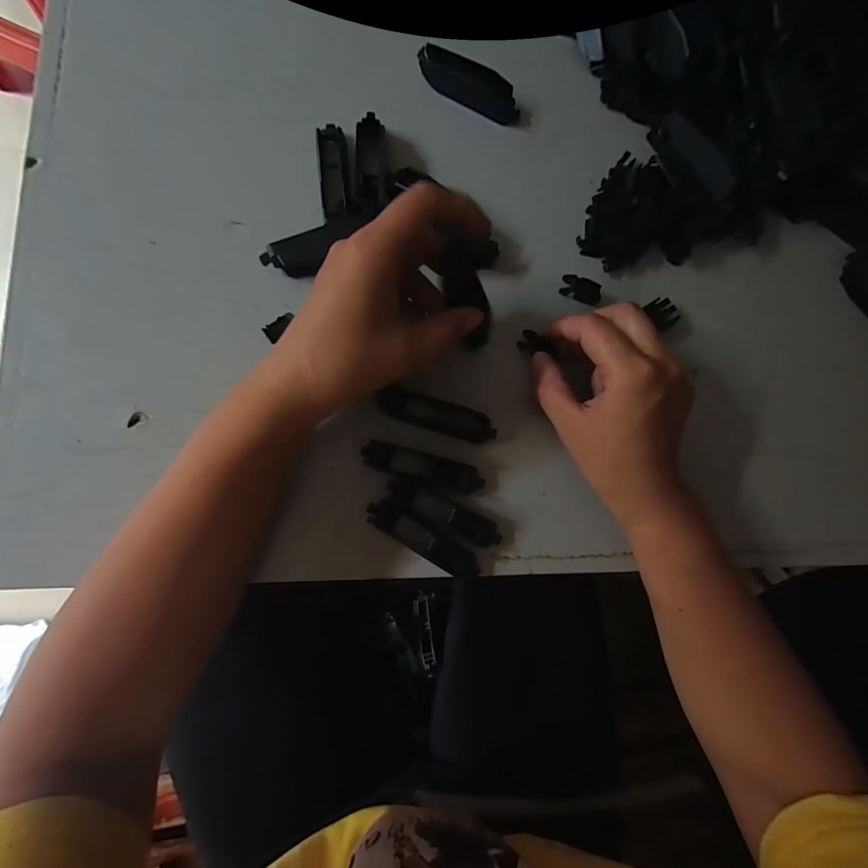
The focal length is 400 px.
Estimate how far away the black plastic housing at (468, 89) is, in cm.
27.8
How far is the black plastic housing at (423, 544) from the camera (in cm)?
23.6
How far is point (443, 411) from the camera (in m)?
0.245
